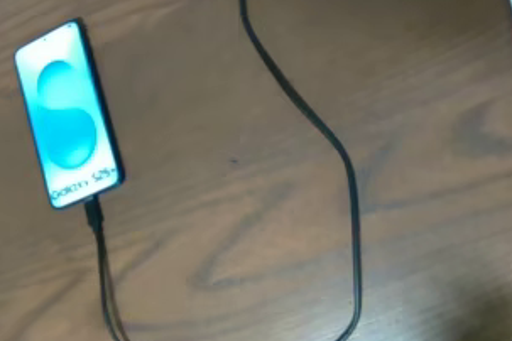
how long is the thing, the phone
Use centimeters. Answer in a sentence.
I make the phone about 15.3 cm.
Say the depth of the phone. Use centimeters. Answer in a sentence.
It's about 48.5 cm away.
